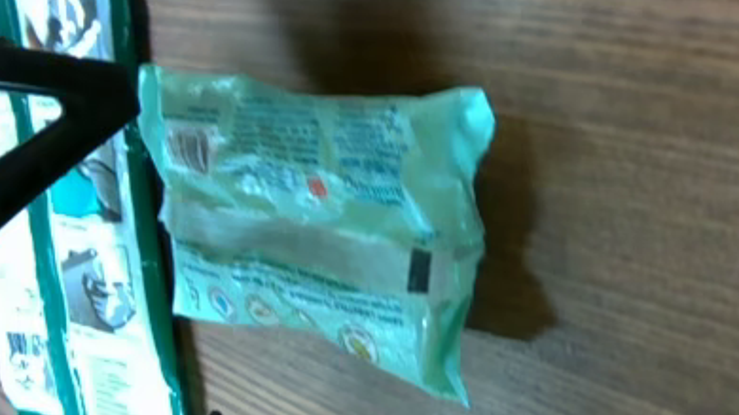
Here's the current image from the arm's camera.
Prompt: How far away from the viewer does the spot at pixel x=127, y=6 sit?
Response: About 23.1 cm.

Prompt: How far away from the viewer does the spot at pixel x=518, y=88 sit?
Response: About 15.0 cm.

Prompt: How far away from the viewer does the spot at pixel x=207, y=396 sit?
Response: About 25.7 cm.

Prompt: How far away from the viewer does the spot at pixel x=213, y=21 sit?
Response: About 21.3 cm.

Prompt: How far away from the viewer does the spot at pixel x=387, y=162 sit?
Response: About 14.4 cm.

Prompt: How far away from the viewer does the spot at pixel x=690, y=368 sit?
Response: About 13.5 cm.

